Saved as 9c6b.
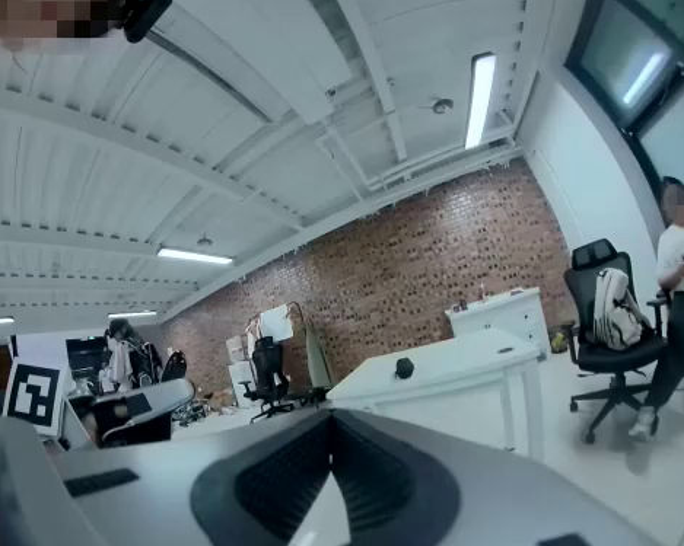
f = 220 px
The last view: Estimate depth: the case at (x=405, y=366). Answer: 0.80 metres
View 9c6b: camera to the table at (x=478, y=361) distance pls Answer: 0.65 metres
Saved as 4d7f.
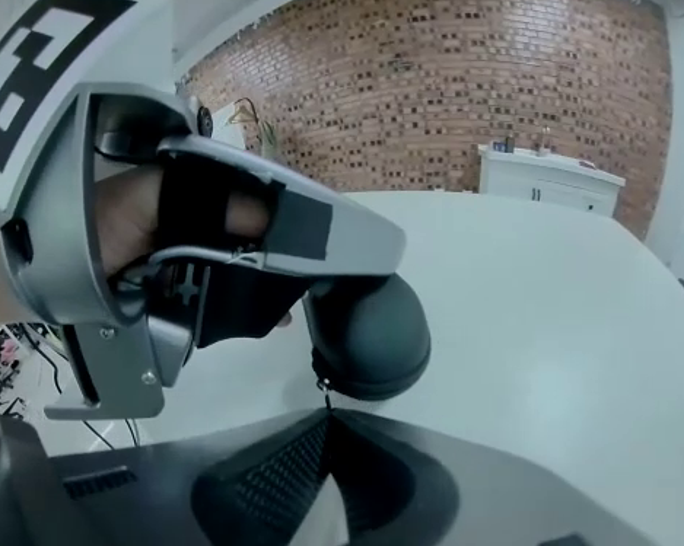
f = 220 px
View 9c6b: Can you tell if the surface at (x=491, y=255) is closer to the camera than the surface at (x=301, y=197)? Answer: yes
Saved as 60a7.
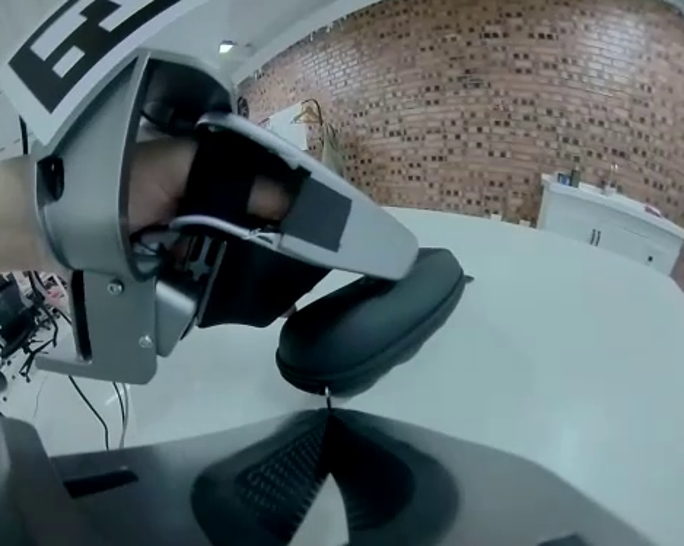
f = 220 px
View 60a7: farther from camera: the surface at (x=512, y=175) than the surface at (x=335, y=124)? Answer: no
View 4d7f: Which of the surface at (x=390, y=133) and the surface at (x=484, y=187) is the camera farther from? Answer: the surface at (x=390, y=133)
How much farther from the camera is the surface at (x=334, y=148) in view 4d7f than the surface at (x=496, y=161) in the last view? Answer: 0.54 metres
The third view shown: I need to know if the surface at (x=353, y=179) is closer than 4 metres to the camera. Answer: yes
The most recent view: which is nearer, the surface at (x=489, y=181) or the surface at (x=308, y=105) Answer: the surface at (x=489, y=181)
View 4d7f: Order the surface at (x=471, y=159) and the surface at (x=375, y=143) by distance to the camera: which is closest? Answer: the surface at (x=471, y=159)
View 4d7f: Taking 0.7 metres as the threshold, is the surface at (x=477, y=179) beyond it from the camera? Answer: yes
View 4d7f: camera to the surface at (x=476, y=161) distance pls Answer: 1.60 metres
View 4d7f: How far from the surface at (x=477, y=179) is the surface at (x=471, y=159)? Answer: 0.17 metres
